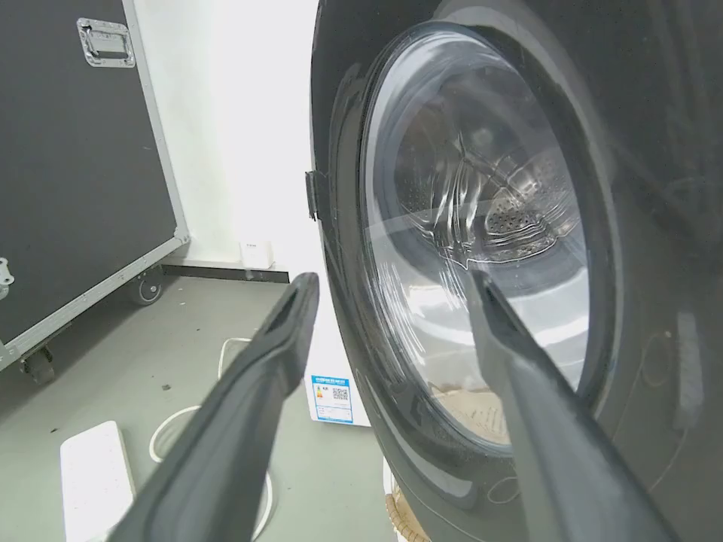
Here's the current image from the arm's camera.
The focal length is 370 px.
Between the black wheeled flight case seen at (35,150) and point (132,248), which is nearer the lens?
black wheeled flight case seen at (35,150)

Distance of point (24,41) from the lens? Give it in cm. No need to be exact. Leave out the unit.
73

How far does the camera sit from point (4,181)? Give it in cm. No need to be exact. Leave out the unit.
73

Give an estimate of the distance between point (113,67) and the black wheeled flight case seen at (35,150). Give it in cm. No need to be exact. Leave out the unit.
30

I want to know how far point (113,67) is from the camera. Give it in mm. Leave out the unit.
928

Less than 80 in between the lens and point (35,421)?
yes

